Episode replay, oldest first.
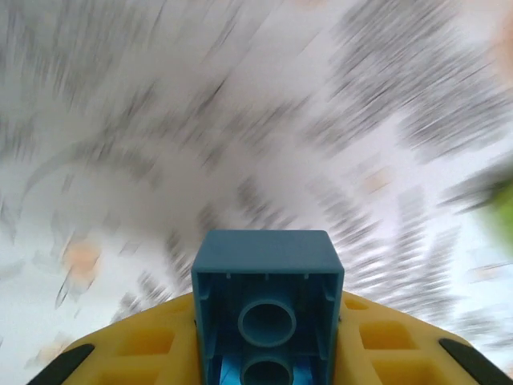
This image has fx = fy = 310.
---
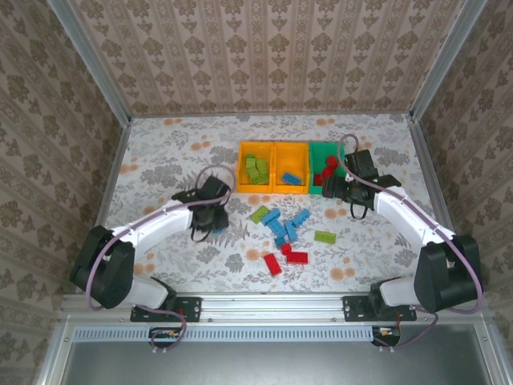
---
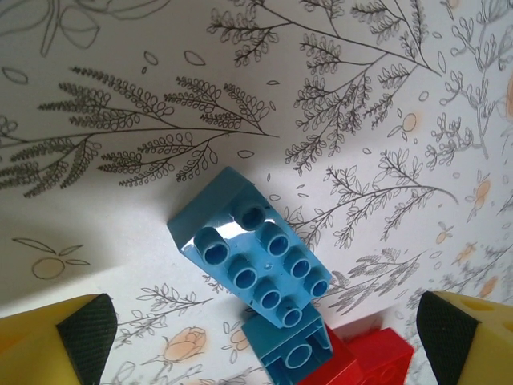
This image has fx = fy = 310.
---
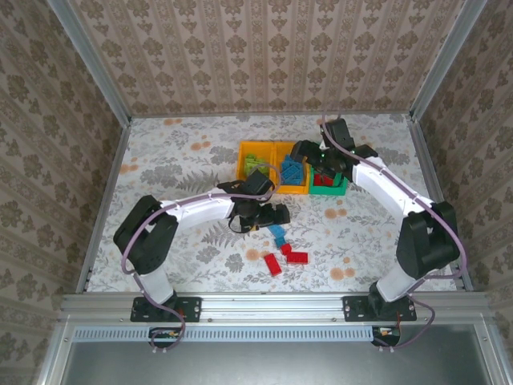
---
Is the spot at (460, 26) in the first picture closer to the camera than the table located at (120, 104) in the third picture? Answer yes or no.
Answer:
no
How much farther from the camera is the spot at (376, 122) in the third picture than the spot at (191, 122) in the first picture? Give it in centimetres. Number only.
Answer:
2.1
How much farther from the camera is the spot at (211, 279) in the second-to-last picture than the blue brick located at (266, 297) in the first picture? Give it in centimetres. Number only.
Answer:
5.9
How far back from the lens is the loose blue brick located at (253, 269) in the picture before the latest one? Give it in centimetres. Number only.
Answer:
10.6
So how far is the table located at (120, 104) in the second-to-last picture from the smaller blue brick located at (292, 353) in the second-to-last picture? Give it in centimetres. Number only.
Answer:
12.1
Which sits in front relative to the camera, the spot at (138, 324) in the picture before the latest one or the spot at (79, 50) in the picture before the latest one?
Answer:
spot at (79, 50) in the picture before the latest one
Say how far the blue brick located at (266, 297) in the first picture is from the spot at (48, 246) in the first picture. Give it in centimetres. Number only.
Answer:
10.0
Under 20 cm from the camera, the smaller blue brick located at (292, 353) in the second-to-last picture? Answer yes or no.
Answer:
yes
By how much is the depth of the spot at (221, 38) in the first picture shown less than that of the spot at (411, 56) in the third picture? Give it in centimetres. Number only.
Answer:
2.1
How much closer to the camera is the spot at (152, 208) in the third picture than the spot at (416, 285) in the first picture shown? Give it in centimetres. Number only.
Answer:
3.7
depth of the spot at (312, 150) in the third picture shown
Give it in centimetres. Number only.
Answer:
13.0
